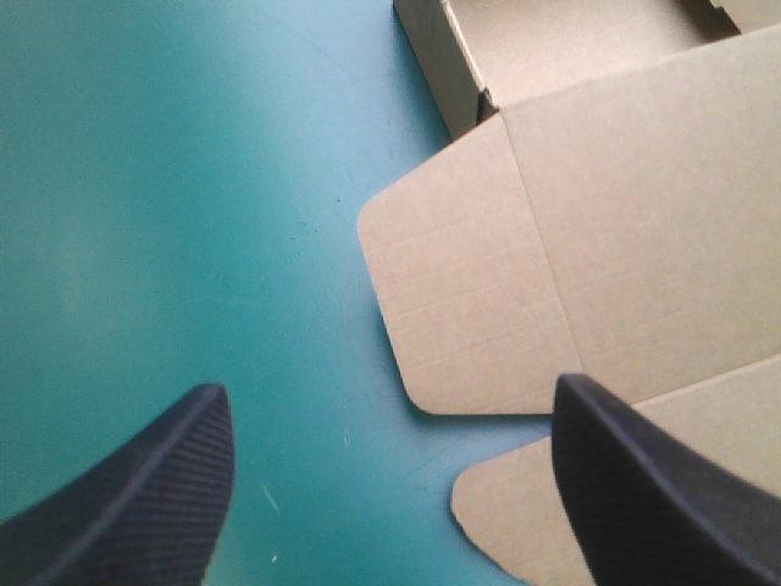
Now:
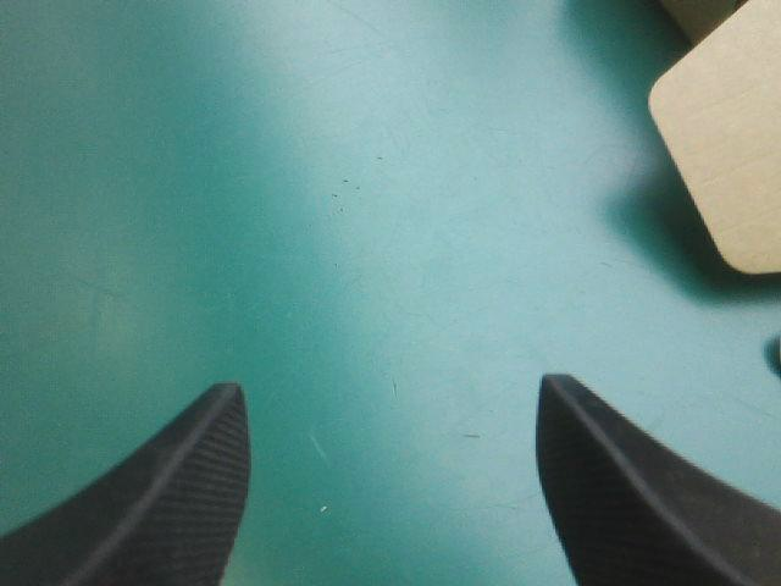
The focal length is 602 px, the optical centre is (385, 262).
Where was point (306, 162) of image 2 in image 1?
[259, 208]
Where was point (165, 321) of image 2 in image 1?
[114, 373]
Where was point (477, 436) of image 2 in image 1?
[417, 493]
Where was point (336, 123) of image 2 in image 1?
[289, 167]
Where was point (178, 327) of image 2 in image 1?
[127, 379]
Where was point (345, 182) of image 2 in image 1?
[297, 229]
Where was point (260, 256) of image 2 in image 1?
[210, 306]
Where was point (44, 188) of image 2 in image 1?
out of view
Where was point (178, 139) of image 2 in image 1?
[130, 179]
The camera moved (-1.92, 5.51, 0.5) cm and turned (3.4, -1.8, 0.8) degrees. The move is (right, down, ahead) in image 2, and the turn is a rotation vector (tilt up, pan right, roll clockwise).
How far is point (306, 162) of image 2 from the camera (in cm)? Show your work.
In image 1: (259, 208)
Lens distortion: small
Without the rotation = (259, 208) rotated by (-3.4, 1.8, -0.8) degrees = (279, 246)
Parallax in y = 246 - 162 = 84 px
Pixels from centre = 246 - 262 = -16 px
Depth = (focal length * move down - pixels from centre * move ahead) / parallax = (602 * 5.51 - (-16) * 0.5) / 84 = (3317.02 - (-8)) / 84 = 3325.02 / 84 = 39.6 cm
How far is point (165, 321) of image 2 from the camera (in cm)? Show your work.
In image 1: (114, 373)
Lens distortion: small
Without the rotation = (114, 373) rotated by (-3.4, 1.8, -0.8) degrees = (135, 412)
Parallax in y = 412 - 321 = 91 px
Pixels from centre = 412 - 262 = 150 px
Depth = (focal length * move down - pixels from centre * move ahead) / parallax = (602 * 5.51 - 150 * 0.5) / 91 = (3317.02 - 75) / 91 = 3242.02 / 91 = 35.6 cm
